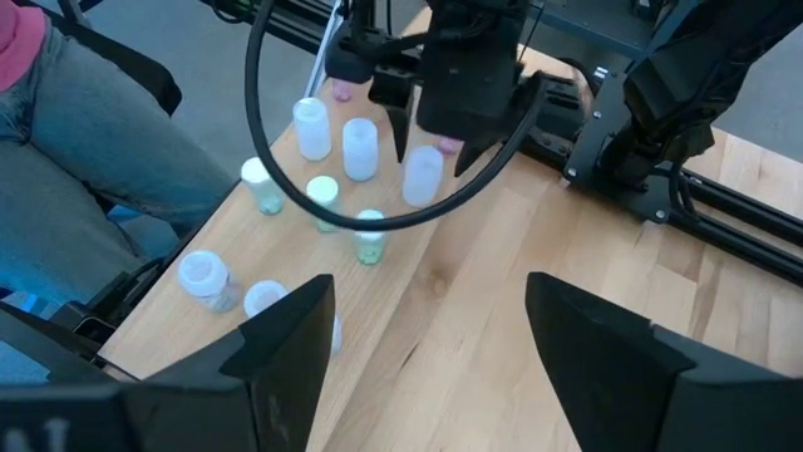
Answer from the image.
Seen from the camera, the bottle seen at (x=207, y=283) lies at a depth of 30.5 cm.
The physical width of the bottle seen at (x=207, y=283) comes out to 3.2 cm.
